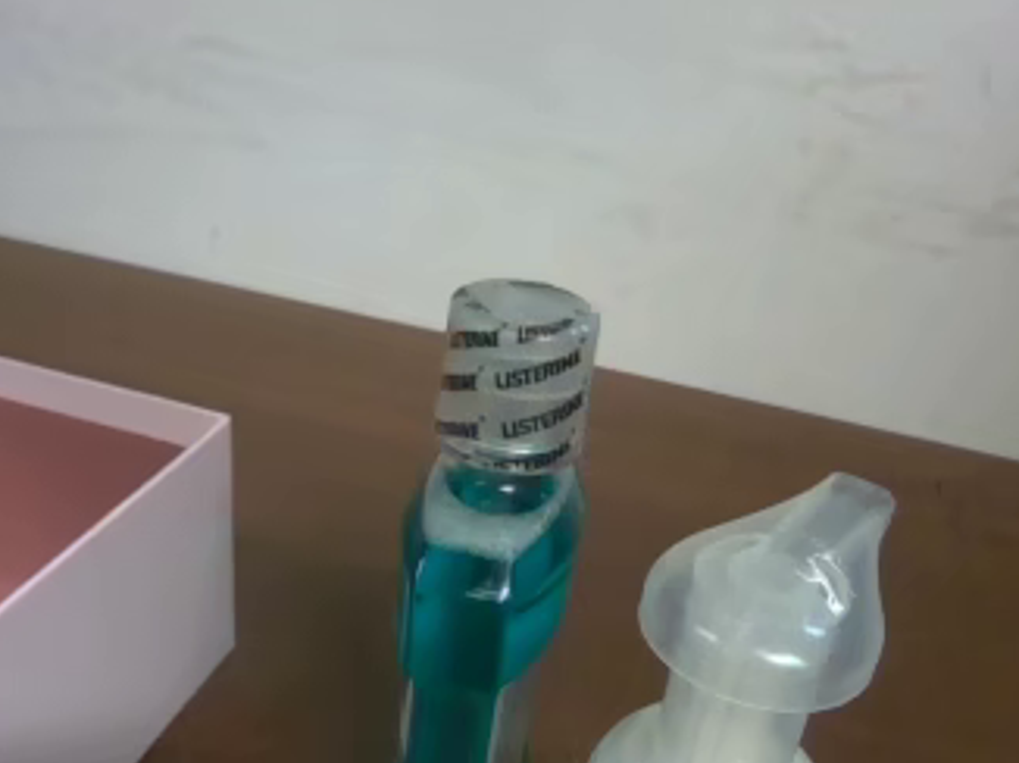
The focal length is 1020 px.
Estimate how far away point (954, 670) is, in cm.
41.6
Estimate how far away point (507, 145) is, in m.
0.575
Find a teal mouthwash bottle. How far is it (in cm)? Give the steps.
Position in the image: (498, 511)
Edge pixels: (404, 611), (552, 638)
Size in pixels = √((552 − 404)² + (638 − 611)²) = 150 px
Actual size ≈ 3.2 cm
Distance from the camera = focal length × actual size / size in pixels = 1020 × 3.2 / 150 = 21.8 cm
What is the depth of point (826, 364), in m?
0.600
